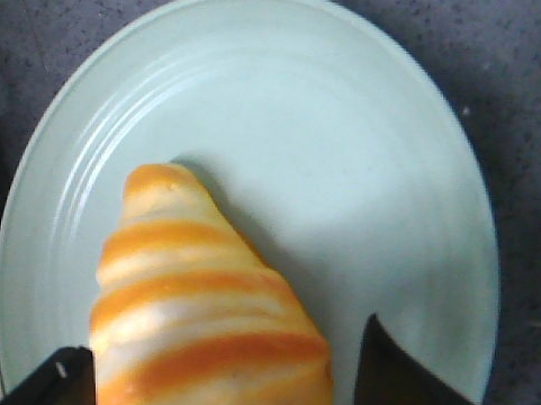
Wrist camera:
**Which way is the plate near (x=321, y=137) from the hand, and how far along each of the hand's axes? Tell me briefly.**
That's 0.034 m right, 0.035 m up and 0.089 m forward.

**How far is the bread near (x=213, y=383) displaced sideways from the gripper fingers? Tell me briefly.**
For the bread near (x=213, y=383): 0.003 m left.

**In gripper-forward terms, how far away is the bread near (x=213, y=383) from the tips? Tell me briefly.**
0.017 m or so.

